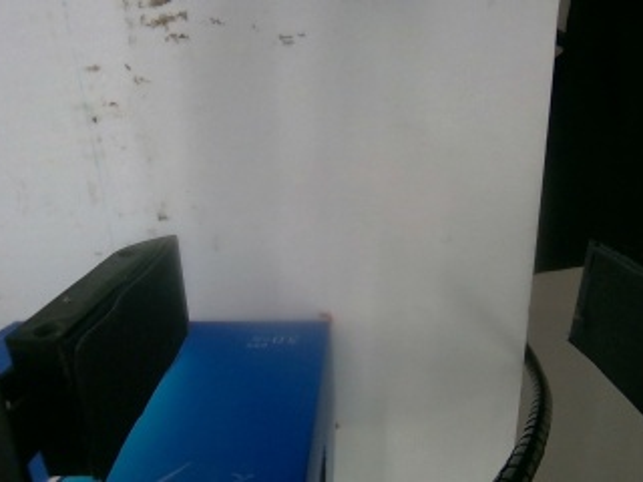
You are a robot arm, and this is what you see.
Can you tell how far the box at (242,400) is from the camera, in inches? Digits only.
9.4
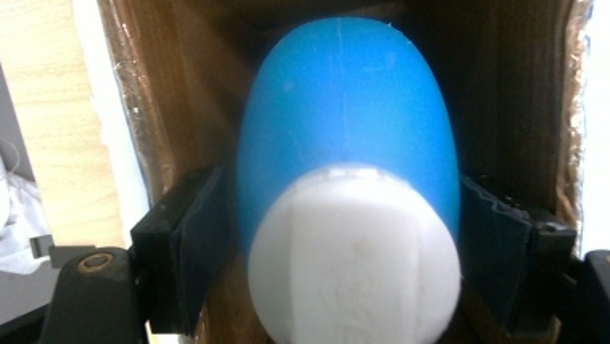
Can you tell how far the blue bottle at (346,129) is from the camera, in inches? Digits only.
2.7
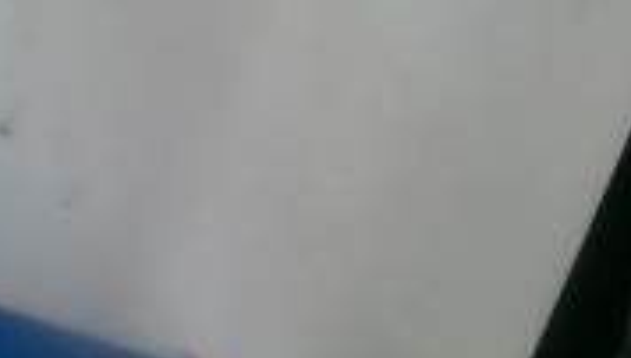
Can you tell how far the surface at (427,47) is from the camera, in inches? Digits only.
13.3
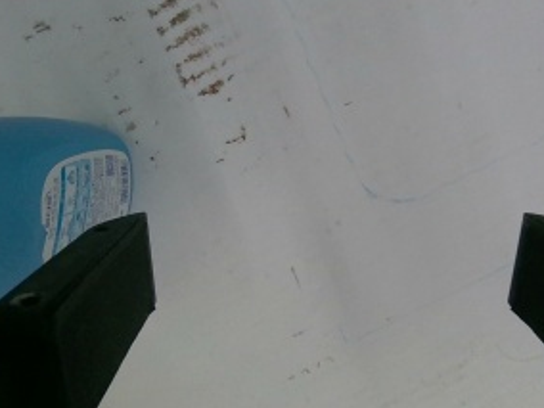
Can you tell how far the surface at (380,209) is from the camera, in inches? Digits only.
10.8
